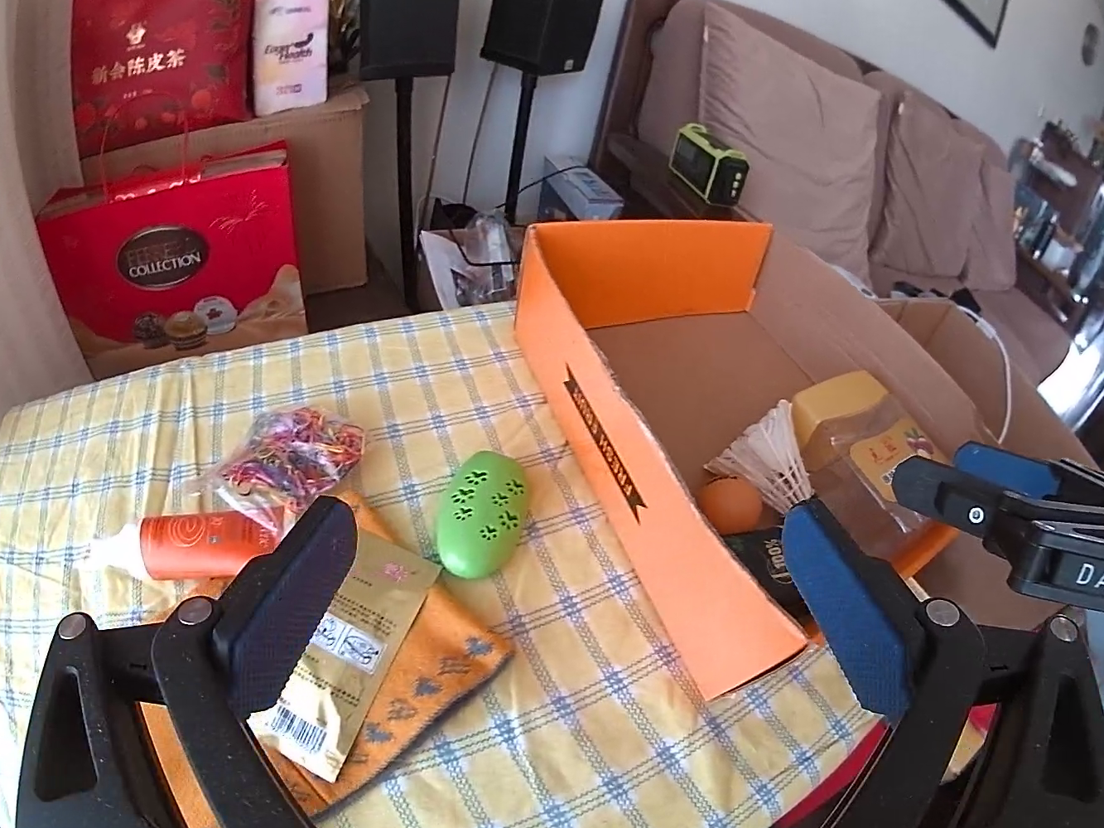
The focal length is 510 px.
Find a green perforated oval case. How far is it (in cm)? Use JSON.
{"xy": [482, 513], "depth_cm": 24.3}
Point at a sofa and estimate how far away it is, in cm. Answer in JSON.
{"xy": [821, 136], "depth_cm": 89.3}
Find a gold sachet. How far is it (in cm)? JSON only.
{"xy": [357, 641], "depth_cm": 19.0}
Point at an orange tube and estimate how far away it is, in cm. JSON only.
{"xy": [200, 542], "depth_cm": 18.9}
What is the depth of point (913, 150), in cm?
106.8
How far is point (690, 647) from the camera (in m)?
0.211
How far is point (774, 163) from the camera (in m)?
0.853
